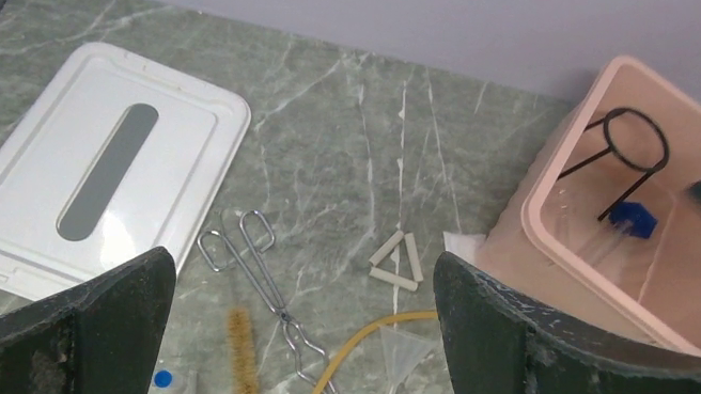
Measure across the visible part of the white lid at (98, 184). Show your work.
Actual size: about 21.4 cm
Edge pixels: (6, 141), (197, 231)
Size in the image = sqrt((197 - 6)^2 + (231 - 141)^2) = 211 px
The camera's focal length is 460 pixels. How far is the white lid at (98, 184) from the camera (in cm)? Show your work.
Depth = focal length * actual size / size in the image = 460 * 21.4 / 211 = 46.7 cm
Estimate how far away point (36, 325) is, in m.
0.08
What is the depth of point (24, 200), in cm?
44.9
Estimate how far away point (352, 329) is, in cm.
48.1
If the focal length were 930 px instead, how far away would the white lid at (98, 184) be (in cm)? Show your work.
Depth = focal length * actual size / size in the image = 930 * 21.4 / 211 = 94.3 cm
